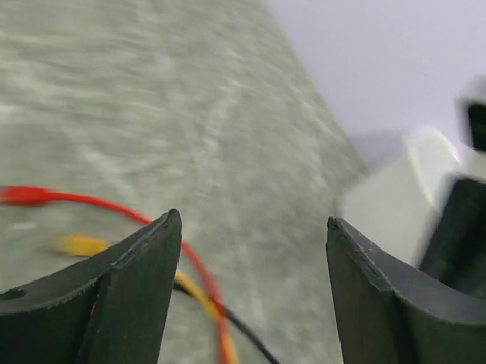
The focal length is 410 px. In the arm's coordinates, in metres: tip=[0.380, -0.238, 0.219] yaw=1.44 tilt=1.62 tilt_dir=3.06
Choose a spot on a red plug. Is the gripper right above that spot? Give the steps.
Red plug: pixel (28, 196)
Going straight down, the gripper lands at: (48, 360)
Gap right in the image ≈ -0.058 m
Gap up in the image ≈ 0.097 m
Image right, in the arm's axes = (cos(yaw), sin(yaw)) = (cos(1.44), sin(1.44)) = (0.130, 0.991)
Image up, in the arm's axes = (-sin(yaw), cos(yaw)) = (-0.991, 0.130)
Move = gap right × image right + gap up × image up = -0.058 × (0.130, 0.991) + 0.097 × (-0.991, 0.130) = (-0.104, -0.045) m
Target = tip + move = (0.380, -0.238) + (-0.104, -0.045) = (0.276, -0.283) m
Distance to move = √((-0.104)² + (-0.045)²) = 0.113 m
Lined up (within 0.02 m)? 0.113 ≥ 0.02, so no
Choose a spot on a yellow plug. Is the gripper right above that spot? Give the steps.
Yellow plug: pixel (81, 245)
Going straight down, the gripper lands at: (48, 360)
Gap right in the image ≈ -0.010 m (measured parallel to the ground, though from here the point appears right of the landing spot)
Gap up in the image ≈ 0.078 m
Image right, in the arm's axes = (cos(yaw), sin(yaw)) = (cos(1.44), sin(1.44)) = (0.130, 0.991)
Image up, in the arm's axes = (-sin(yaw), cos(yaw)) = (-0.991, 0.130)
Move = gap right × image right + gap up × image up = -0.010 × (0.130, 0.991) + 0.078 × (-0.991, 0.130) = (-0.079, 0.000) m
Target = tip + move = (0.380, -0.238) + (-0.079, 0.000) = (0.301, -0.238) m
Distance to move = √((-0.079)² + 0.000²) = 0.079 m
Lined up (within 0.02 m)? 0.079 ≥ 0.02, so no
